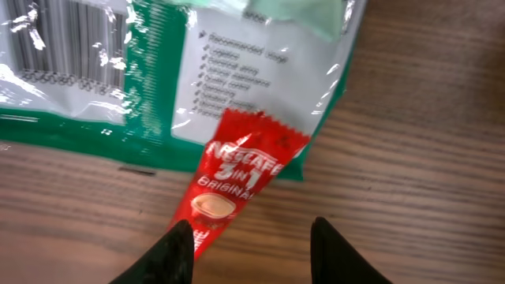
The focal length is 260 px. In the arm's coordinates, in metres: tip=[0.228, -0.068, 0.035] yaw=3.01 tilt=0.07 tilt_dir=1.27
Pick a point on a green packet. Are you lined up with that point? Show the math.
Green packet: at (127, 71)
Going straight down, the gripper lands at: (252, 161)
Offset right in the picture: about -0.047 m
Offset up in the picture: about 0.051 m
Picture right, in the arm's axes = (cos(yaw), sin(yaw)) = (cos(3.01), sin(3.01)) = (-0.991, 0.131)
Picture up, in the arm's axes = (-sin(yaw), cos(yaw)) = (-0.131, -0.991)
Move = offset right * picture right + offset up * picture up = -0.047 * (-0.991, 0.131) + 0.051 * (-0.131, -0.991) = (0.040, -0.057) m
New position = tip + move = (0.228, -0.068) + (0.040, -0.057) = (0.268, -0.125) m
Length of the move = sqrt(0.040^2 + (-0.057)^2) = 0.070 m
Lined up (within 0.02 m)? 0.070 >= 0.02, so no
